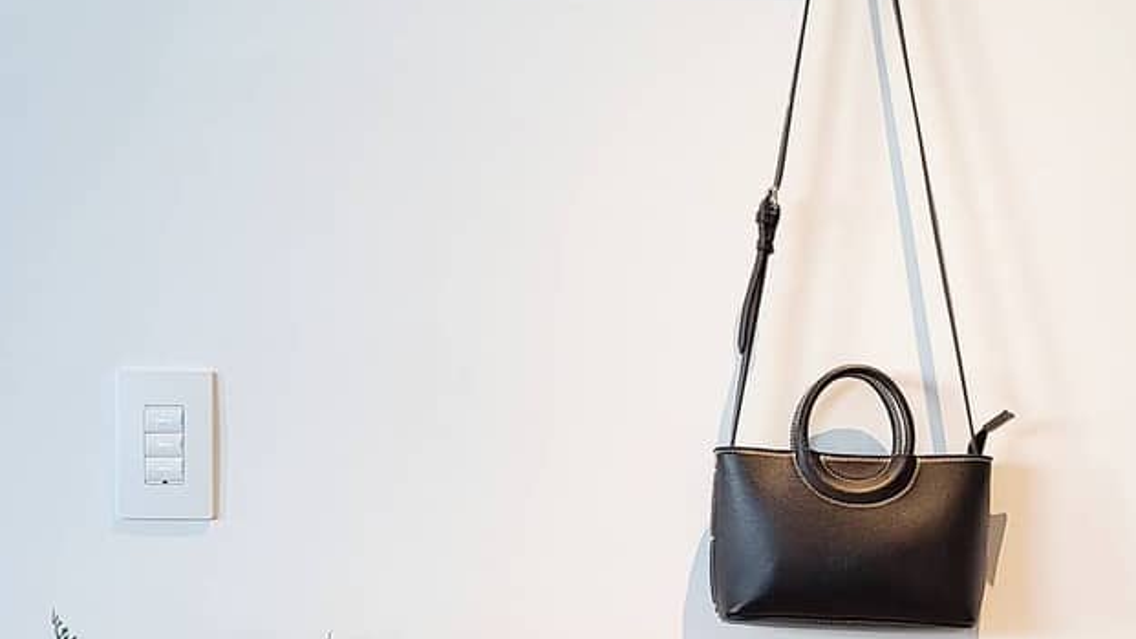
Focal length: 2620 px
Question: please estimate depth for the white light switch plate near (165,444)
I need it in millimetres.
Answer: About 2081 mm.

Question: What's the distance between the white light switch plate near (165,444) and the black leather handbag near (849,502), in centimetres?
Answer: About 54.6 cm.

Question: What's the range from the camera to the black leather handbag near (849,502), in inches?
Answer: About 79.0 in.

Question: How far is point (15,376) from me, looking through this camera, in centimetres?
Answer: About 208.2 cm.

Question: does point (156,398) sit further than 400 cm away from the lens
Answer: No.

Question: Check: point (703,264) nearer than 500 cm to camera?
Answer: Yes.

